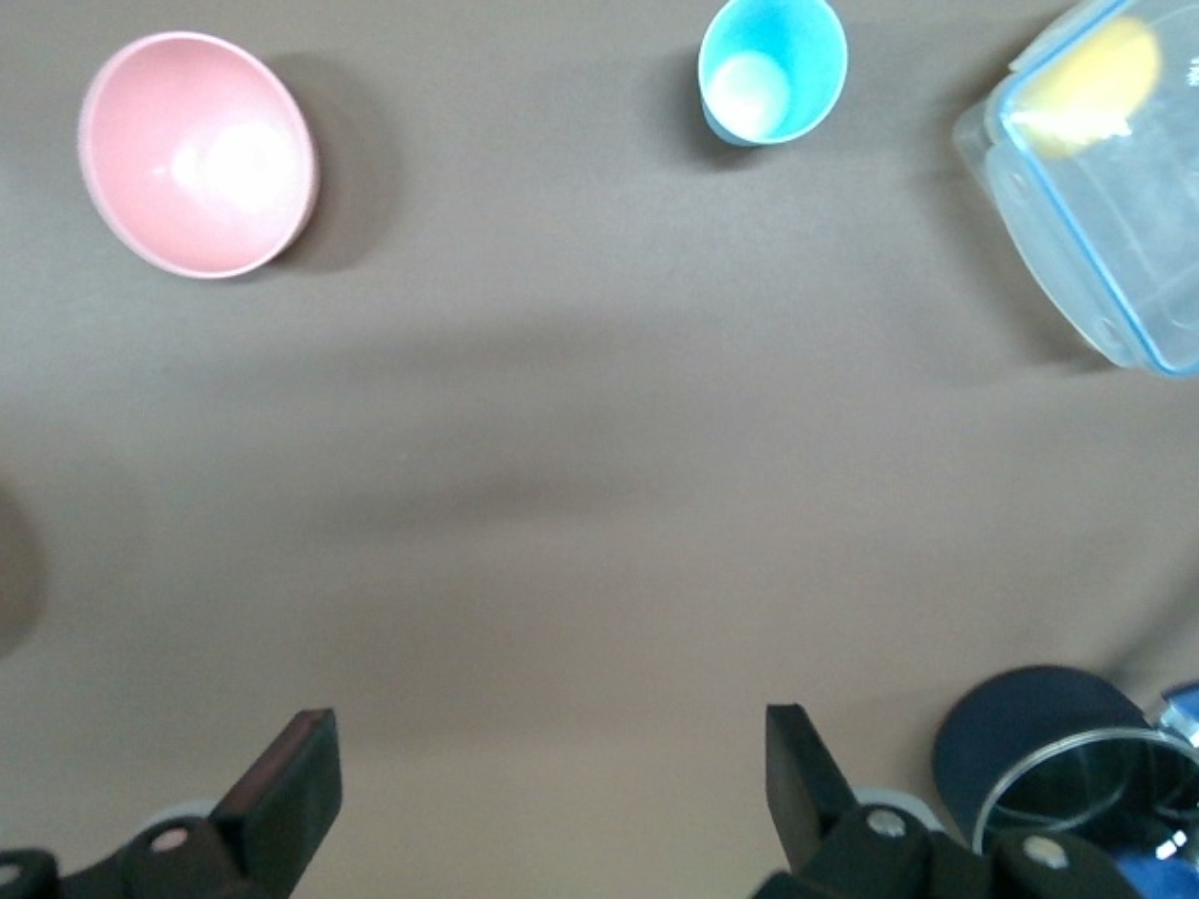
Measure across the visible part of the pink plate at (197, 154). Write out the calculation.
Actual size ~ 14.0 cm
Edge pixels: (116, 234), (274, 76)
Size in the image = sqrt((274 - 116)**2 + (234 - 76)**2) = 223 px
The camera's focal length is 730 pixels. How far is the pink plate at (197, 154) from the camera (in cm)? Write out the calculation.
Distance from the camera = focal length * actual size / size in the image = 730 * 14.0 / 223 = 45.8 cm
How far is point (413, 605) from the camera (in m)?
0.552
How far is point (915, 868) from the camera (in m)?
0.095
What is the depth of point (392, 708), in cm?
57.7
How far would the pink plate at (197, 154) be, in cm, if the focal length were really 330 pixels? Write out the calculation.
Distance from the camera = focal length * actual size / size in the image = 330 * 14.0 / 223 = 20.7 cm
